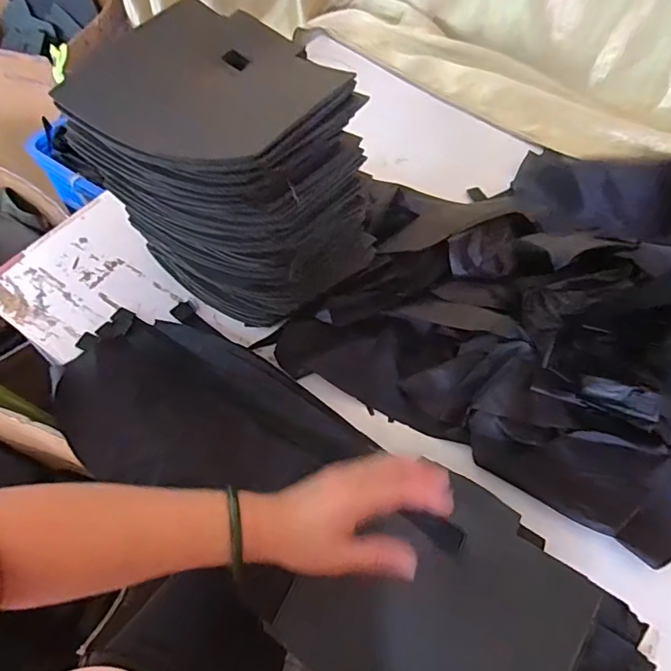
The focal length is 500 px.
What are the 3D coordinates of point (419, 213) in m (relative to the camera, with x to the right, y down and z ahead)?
(0.110, -0.159, 0.654)

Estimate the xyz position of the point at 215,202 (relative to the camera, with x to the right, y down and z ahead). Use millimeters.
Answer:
(-110, -122, 462)

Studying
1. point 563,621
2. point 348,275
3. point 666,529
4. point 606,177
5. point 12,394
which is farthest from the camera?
point 12,394

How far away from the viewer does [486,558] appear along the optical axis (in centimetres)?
44.9

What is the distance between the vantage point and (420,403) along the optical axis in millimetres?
565

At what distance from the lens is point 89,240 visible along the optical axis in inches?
26.50

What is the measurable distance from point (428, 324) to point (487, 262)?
106mm

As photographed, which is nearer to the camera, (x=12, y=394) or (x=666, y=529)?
(x=666, y=529)

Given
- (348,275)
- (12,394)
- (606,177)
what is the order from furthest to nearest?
(12,394) > (348,275) > (606,177)

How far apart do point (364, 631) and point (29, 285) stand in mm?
556

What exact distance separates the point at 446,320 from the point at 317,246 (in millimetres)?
177

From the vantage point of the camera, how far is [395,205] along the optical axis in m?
0.649

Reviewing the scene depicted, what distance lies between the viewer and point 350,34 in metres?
0.935

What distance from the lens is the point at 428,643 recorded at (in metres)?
0.428

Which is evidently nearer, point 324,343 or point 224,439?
point 224,439

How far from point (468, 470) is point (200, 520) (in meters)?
0.278

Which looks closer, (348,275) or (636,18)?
(348,275)

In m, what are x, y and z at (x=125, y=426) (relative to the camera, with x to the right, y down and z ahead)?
(-0.198, 0.086, 0.473)

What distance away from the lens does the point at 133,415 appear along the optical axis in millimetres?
481

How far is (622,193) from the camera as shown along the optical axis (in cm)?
28.9

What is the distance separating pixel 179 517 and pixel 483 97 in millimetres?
823

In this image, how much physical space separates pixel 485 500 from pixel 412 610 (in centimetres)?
11.6

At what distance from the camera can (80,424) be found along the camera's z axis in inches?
18.21
